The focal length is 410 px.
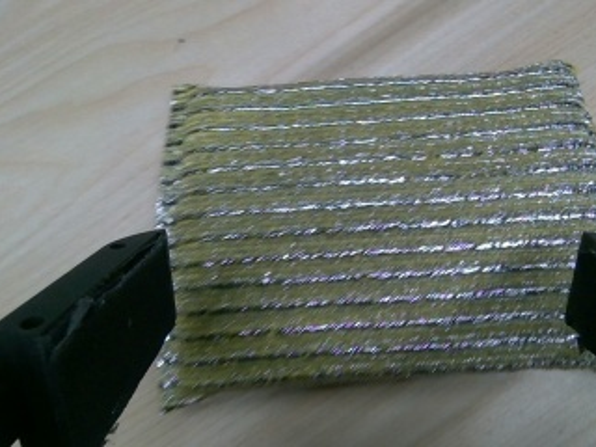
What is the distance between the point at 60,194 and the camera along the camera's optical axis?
0.449 feet

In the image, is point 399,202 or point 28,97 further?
point 28,97

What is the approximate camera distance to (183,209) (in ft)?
0.43

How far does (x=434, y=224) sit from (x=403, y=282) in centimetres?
2.0

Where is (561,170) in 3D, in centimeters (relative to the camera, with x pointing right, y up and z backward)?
(8.3, 1.7, -12.0)

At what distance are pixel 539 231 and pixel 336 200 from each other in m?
0.06

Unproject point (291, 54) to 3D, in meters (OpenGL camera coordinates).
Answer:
(-0.002, 0.057, -0.138)

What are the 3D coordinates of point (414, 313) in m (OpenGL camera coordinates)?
(0.034, -0.026, -0.116)

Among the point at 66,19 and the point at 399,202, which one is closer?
the point at 399,202

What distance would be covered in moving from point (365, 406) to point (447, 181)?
0.235 feet

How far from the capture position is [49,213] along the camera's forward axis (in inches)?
5.36

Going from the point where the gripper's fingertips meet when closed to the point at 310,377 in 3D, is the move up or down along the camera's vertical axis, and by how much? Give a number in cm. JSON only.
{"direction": "down", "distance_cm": 3.7}

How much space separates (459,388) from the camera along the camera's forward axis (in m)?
0.11

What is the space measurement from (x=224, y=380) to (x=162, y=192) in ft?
0.20

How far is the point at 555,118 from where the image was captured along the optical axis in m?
0.12

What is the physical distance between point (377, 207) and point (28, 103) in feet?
0.40

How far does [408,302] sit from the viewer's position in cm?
11.7

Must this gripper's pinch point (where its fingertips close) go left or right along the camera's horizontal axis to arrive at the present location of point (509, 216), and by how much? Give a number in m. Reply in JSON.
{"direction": "right", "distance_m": 0.045}

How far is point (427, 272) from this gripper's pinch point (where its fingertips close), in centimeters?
2.1

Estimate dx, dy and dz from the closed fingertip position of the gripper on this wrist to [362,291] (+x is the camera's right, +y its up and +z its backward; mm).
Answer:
(-1, -13, -7)

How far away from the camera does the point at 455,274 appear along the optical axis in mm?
117

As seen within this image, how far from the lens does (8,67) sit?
148 mm

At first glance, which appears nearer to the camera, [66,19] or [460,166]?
[460,166]

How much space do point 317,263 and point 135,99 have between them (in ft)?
0.27

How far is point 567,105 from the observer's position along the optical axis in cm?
12.5
